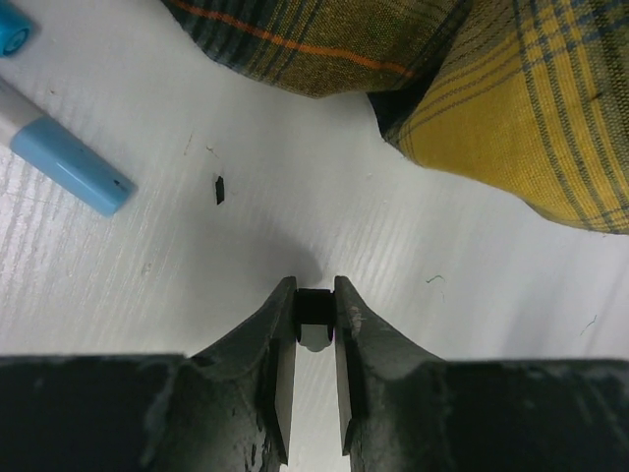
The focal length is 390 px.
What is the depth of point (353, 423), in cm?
8.2
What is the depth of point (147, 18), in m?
0.11
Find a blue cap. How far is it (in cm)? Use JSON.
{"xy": [42, 143], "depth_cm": 10.1}
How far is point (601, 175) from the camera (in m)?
0.07
